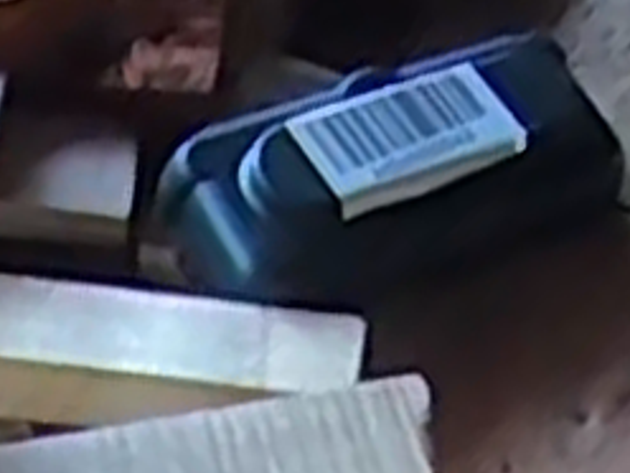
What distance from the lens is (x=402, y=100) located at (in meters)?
0.41

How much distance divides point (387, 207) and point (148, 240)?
0.06 m

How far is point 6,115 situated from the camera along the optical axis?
419 millimetres

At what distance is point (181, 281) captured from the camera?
405 mm

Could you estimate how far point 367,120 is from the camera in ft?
1.33

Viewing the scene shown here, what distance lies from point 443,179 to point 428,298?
2.7 cm

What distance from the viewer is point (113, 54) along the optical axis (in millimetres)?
435

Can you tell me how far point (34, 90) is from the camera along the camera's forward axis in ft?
1.40

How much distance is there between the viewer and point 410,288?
39.4 cm

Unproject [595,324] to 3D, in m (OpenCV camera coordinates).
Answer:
(0.064, 0.020, 0.409)

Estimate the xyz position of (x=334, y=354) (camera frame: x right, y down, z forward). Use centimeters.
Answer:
(0.4, 2.5, 38.0)

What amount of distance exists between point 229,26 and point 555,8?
0.328ft

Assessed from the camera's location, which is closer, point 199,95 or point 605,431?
point 605,431

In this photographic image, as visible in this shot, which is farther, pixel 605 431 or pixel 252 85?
pixel 252 85

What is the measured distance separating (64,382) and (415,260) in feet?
0.26

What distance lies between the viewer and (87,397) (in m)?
0.38

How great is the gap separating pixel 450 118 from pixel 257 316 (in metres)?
0.07

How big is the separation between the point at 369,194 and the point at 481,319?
3.7cm

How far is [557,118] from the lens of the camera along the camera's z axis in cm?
42.8

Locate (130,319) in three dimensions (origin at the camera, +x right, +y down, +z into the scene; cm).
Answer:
(-3.9, 1.8, 38.6)
